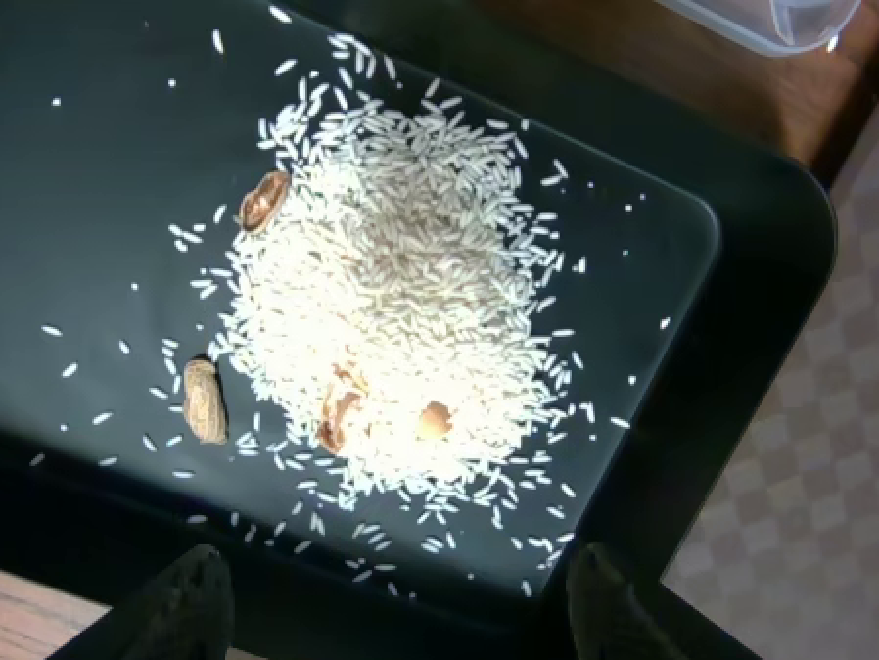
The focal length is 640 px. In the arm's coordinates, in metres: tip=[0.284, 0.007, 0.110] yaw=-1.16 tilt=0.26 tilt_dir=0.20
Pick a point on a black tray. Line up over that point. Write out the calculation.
Black tray: at (18, 177)
Going straight down, the gripper lands at: (375, 390)
Offset right in the image ≈ -0.109 m
Offset up in the image ≈ 0.066 m
Image right, in the arm's axes = (cos(yaw), sin(yaw)) = (cos(-1.16), sin(-1.16)) = (0.399, -0.917)
Image up, in the arm's axes = (-sin(yaw), cos(yaw)) = (0.917, 0.399)
Move = offset right * image right + offset up * image up = -0.109 * (0.399, -0.917) + 0.066 * (0.917, 0.399) = (0.017, 0.126) m
Goal = tip + move = (0.284, 0.007) + (0.017, 0.126) = (0.301, 0.133) m
Distance to move = sqrt(0.017^2 + 0.126^2) = 0.127 m
Lined up before moving (within 0.02 m)? 0.127 >= 0.02, so no
